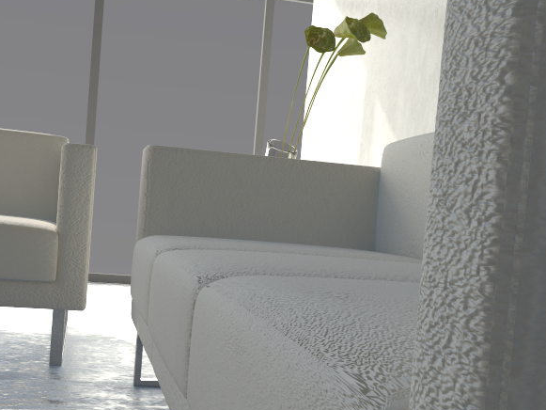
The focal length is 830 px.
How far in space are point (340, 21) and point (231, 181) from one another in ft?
5.23

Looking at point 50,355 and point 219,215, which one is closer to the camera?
point 219,215

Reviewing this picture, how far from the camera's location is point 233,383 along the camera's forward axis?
0.60m

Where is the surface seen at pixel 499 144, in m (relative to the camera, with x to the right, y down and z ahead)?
(0.08, -0.02, 0.28)

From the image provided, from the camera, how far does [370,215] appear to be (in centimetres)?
214

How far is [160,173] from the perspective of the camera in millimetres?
2025

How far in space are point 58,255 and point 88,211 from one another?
0.14 m

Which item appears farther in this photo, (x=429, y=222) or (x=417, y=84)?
(x=417, y=84)

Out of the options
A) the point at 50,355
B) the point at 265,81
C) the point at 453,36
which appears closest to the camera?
the point at 453,36

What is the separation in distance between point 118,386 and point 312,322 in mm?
1579

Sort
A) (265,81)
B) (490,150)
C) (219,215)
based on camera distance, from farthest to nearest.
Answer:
(265,81) → (219,215) → (490,150)

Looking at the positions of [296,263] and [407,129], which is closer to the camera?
[296,263]

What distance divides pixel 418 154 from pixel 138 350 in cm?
82

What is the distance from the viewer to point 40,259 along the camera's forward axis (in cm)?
217

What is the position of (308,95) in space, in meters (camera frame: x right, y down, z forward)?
(0.16, -0.50, 3.86)

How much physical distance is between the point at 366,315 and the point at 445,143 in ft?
0.71

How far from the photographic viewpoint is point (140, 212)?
2037 mm

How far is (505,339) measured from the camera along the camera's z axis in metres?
0.27

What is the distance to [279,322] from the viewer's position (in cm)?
55

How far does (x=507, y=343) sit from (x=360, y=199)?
1.87m

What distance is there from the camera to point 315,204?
6.92ft

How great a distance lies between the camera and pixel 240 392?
58 cm

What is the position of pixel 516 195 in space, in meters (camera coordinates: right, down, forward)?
(0.08, 0.00, 0.27)
